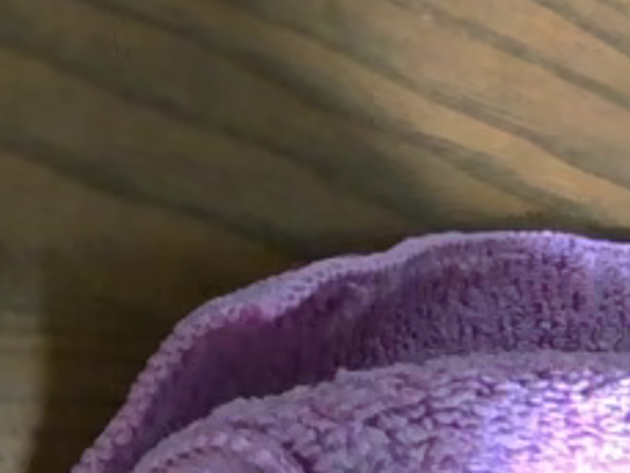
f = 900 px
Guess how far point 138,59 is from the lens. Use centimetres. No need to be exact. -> 14 centimetres
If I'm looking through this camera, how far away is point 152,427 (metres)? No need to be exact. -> 0.14 metres
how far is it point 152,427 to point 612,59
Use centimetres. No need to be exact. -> 14 centimetres
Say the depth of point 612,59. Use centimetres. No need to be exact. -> 21 centimetres
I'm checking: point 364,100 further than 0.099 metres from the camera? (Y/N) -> Y
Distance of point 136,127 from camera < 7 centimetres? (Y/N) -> N
